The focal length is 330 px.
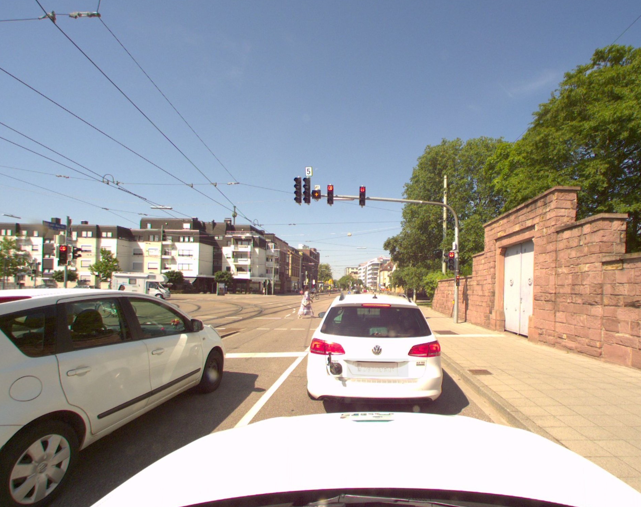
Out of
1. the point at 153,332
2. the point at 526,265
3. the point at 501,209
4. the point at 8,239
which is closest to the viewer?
the point at 153,332

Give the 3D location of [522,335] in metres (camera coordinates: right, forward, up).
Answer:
(6.29, 9.31, -2.49)

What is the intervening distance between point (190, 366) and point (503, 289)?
10.3 metres

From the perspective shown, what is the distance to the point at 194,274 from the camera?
6888 cm

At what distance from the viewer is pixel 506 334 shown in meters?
9.75

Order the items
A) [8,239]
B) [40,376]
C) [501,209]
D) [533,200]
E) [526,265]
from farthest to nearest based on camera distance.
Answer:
[8,239], [501,209], [526,265], [533,200], [40,376]

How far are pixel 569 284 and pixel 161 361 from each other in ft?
26.0

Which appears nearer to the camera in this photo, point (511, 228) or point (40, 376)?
point (40, 376)

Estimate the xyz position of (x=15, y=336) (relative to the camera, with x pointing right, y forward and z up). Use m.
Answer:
(-2.05, 2.49, -0.57)

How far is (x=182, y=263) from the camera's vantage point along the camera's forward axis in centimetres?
6942

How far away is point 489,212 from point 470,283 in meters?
10.2

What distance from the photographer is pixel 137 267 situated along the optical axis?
70635mm

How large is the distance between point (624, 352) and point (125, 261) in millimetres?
78168

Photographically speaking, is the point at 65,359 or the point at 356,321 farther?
the point at 356,321

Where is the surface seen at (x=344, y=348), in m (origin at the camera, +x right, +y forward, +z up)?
(0.29, 3.70, -1.08)

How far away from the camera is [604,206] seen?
11124 millimetres

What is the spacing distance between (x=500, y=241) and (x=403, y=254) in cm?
1830

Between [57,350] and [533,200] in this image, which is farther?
[533,200]

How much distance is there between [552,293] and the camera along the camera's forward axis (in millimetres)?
7285

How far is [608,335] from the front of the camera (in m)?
5.50

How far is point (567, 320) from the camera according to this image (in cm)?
669

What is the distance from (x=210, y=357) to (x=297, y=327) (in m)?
8.06

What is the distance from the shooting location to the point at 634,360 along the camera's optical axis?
4848 millimetres
